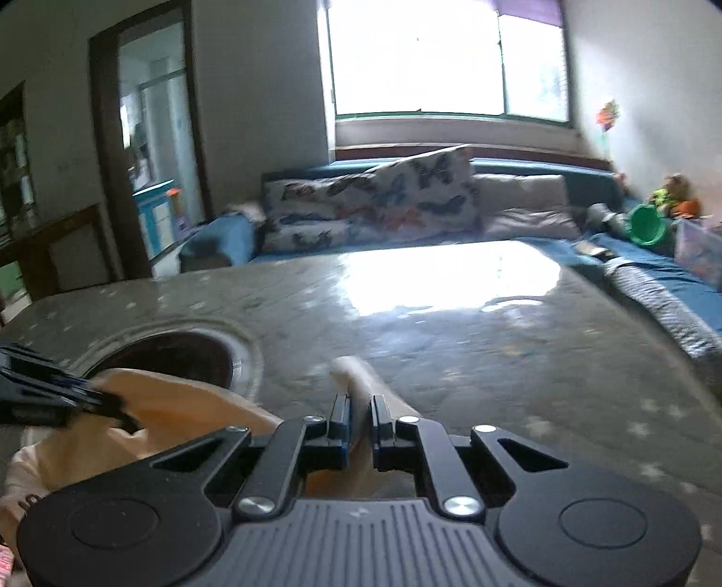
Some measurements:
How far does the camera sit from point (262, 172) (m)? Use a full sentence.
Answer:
Seen from the camera, point (262, 172) lies at a depth of 1.96 m.
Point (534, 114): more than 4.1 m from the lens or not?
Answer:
no
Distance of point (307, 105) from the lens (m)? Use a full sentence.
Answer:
Point (307, 105) is at a depth of 1.82 m.
